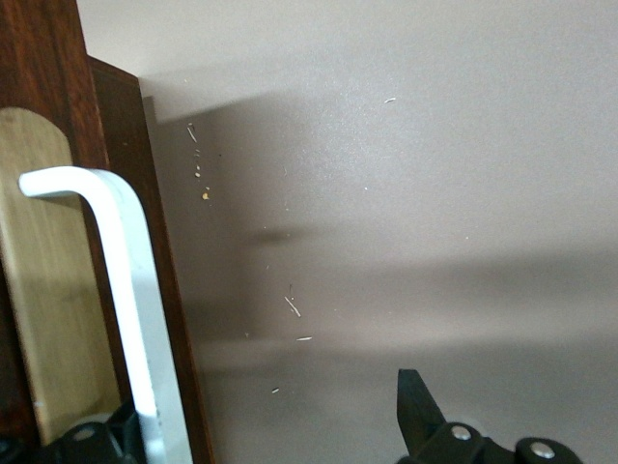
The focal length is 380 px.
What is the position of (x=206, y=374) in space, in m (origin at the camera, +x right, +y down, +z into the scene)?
(-0.081, 0.106, 0.287)

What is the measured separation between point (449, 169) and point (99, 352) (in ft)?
0.659

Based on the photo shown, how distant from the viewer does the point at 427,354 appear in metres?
0.241

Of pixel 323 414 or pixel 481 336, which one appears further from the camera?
pixel 323 414

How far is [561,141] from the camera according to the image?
0.207 m

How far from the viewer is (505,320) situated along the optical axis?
0.741 ft

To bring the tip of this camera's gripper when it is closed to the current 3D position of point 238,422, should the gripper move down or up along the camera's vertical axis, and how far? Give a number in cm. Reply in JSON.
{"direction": "down", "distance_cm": 8.0}

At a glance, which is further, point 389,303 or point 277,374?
point 277,374

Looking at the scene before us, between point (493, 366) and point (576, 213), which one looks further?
point (493, 366)

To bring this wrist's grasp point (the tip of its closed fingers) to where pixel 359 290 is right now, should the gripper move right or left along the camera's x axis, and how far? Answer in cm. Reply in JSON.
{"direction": "right", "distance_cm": 4.2}

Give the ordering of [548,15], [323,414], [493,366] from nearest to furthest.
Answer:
[548,15] < [493,366] < [323,414]

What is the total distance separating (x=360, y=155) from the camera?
0.780 ft

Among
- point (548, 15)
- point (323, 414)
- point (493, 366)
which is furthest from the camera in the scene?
point (323, 414)

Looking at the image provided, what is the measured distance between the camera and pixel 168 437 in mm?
119

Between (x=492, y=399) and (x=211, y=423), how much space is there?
0.205m

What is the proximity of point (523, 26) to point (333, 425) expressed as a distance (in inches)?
10.90

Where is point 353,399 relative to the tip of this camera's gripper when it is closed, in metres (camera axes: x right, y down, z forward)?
(0.039, 0.051, 0.094)

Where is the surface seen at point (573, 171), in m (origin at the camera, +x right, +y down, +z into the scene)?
(0.146, -0.036, 0.207)

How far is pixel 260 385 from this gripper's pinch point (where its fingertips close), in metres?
0.125

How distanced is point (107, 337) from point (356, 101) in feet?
0.614

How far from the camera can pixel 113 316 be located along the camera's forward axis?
142 millimetres

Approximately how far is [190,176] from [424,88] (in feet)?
0.554

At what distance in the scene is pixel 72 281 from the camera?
130 mm

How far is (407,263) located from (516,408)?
0.365 ft

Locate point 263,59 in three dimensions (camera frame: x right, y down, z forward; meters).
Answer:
(-0.032, -0.117, 0.247)

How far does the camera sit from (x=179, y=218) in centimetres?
27.7

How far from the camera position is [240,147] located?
0.848 feet
